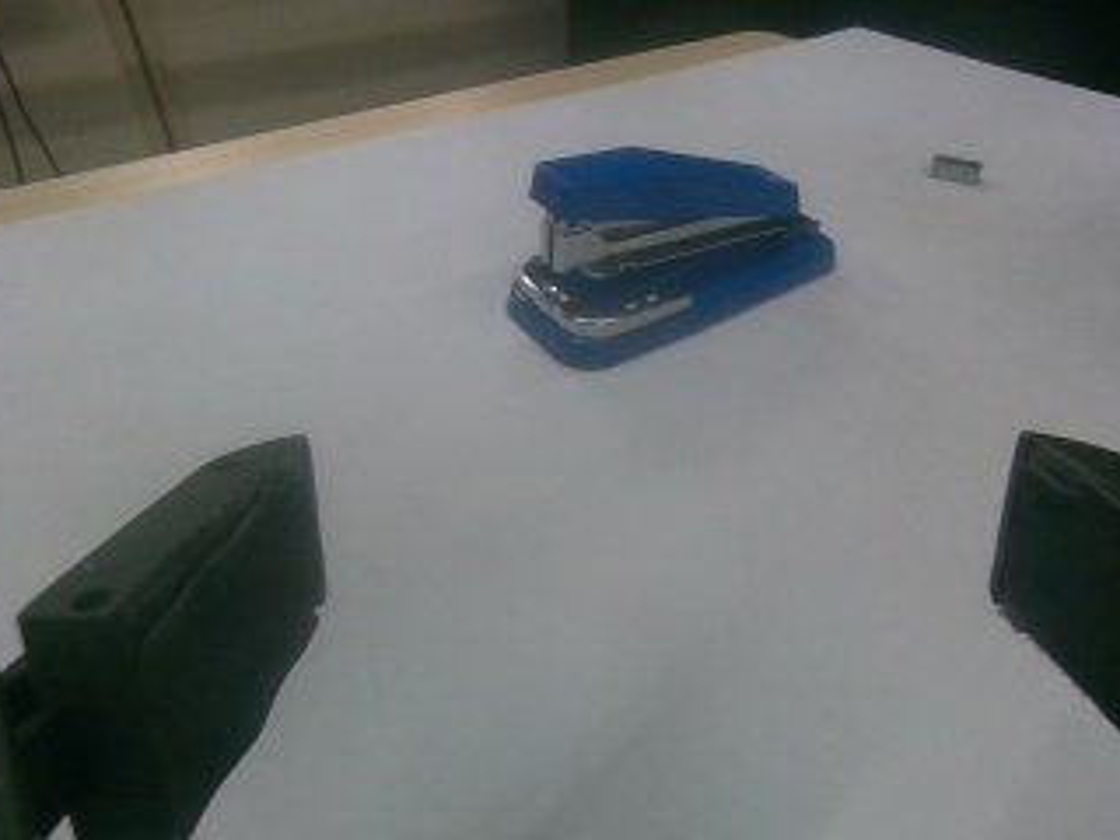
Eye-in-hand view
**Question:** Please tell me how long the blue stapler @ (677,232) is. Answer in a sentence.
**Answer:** Judging from the image, the blue stapler @ (677,232) is about 11.3 cm long.

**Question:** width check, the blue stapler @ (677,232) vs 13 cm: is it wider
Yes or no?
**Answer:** no

